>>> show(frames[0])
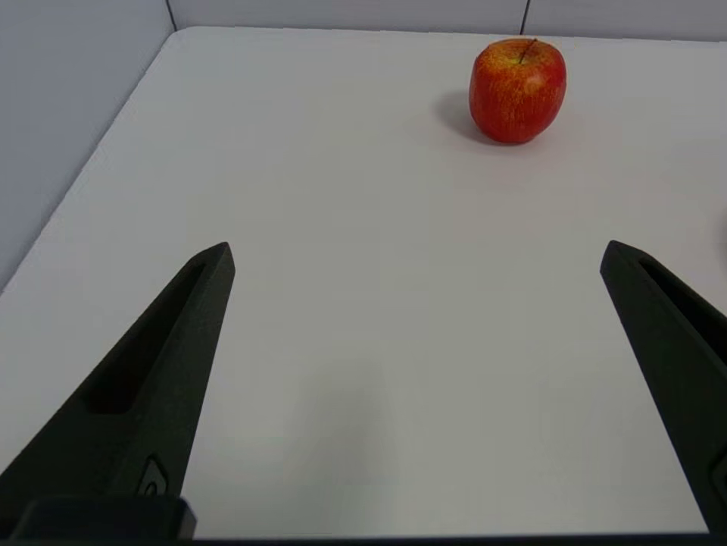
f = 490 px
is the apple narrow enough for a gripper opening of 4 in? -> Yes
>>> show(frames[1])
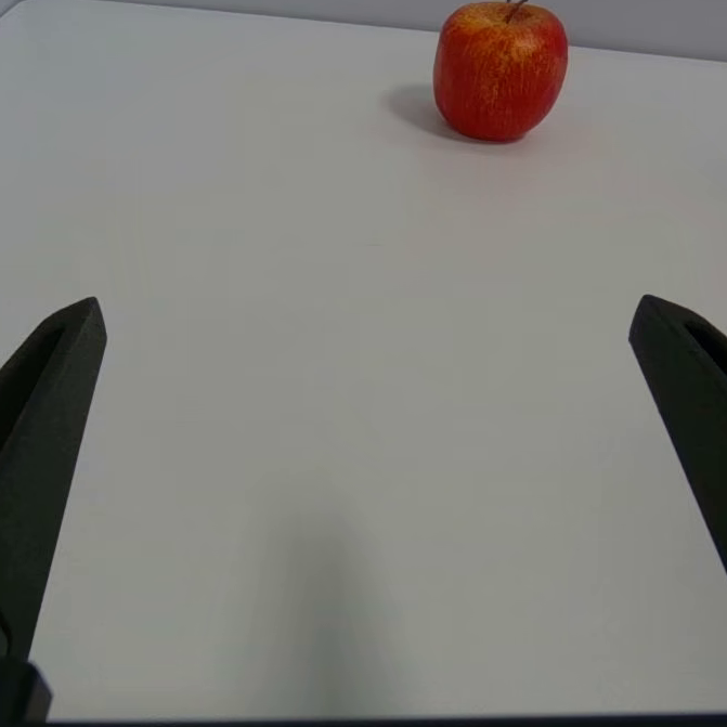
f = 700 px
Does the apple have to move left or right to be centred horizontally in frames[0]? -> Left
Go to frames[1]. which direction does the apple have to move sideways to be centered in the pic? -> Left
